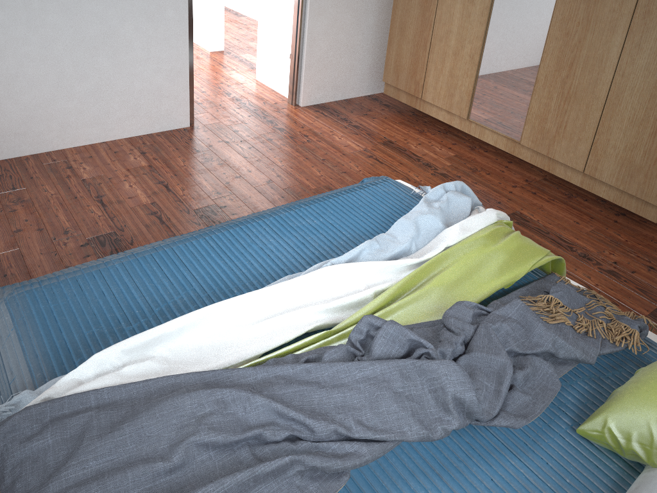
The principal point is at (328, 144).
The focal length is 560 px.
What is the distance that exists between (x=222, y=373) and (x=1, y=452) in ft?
1.66

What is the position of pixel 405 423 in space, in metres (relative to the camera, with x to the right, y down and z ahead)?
(0.19, 0.67, 1.35)

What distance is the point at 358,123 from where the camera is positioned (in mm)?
4233

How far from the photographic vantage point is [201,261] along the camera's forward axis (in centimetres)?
207

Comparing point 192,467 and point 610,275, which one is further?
point 610,275

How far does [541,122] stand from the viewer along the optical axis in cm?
341

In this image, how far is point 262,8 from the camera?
464cm

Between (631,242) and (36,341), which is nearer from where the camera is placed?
(36,341)

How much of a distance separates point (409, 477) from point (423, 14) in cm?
320

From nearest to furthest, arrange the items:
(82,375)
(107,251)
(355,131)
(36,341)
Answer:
(82,375) < (36,341) < (107,251) < (355,131)

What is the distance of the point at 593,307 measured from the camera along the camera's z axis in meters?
1.94

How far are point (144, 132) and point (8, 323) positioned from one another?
210 cm

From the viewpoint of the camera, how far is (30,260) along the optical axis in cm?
245

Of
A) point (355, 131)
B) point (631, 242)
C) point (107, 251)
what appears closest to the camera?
point (107, 251)

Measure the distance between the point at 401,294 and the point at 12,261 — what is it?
170cm

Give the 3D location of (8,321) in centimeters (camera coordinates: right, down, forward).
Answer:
(-99, 55, 173)

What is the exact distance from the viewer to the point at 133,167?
10.8 ft

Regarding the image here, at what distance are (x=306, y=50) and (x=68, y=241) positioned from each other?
89.8 inches

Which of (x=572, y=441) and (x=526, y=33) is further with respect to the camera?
(x=526, y=33)

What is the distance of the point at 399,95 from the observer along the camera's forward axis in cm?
442

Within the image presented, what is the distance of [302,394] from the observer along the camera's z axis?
4.58 ft

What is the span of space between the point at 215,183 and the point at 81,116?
3.17ft

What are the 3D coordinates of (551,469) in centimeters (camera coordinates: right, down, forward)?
(57, 83, 143)
